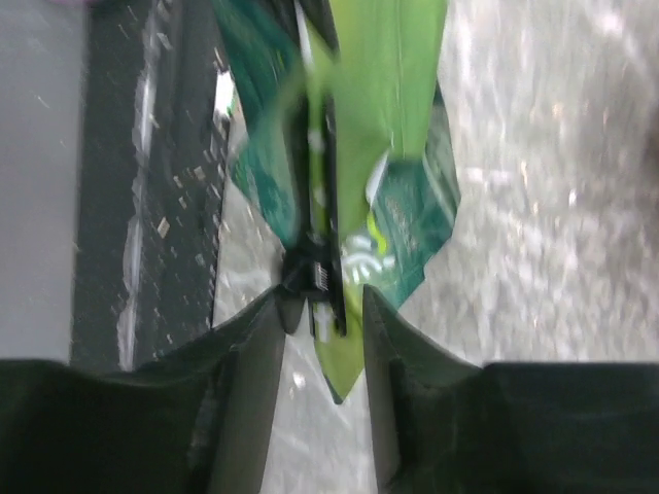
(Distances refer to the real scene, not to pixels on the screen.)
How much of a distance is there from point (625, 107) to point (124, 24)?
0.370 m

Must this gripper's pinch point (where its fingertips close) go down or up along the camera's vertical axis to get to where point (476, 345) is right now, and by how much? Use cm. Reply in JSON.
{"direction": "down", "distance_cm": 5.6}

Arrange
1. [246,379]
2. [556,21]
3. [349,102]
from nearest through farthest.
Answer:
[246,379], [349,102], [556,21]

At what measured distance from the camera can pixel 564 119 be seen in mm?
283

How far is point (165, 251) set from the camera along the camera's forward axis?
0.315 m

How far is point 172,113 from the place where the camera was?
0.307 metres

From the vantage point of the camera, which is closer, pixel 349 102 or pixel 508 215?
pixel 349 102

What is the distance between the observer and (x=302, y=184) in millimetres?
157

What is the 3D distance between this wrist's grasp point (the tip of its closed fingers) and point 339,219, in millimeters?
30

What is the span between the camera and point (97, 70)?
1.008 feet

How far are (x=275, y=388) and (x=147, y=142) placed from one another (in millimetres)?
250

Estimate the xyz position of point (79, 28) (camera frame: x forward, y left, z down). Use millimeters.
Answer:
(307, 197, -166)

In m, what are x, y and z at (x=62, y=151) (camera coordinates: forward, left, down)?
(0.315, 0.216, -0.073)

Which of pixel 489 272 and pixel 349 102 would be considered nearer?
pixel 349 102

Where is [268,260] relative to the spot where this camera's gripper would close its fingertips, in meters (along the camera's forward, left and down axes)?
(0.161, 0.047, -0.006)

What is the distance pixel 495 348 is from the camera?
0.299m

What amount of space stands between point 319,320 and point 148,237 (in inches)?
8.51

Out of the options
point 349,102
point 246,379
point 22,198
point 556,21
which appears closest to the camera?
point 246,379

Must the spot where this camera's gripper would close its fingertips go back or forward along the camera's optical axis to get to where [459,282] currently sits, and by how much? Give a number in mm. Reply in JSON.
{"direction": "forward", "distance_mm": 149}

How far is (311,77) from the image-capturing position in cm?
13.9

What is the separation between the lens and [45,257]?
32.3cm

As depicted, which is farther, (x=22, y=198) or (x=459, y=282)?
(x=22, y=198)

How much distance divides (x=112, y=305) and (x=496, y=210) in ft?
0.999

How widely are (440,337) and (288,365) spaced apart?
0.118m

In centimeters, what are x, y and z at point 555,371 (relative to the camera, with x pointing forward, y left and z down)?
(3.4, -1.8, 1.1)

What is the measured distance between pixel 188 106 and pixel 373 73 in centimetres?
20.2

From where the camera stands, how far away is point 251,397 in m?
0.097
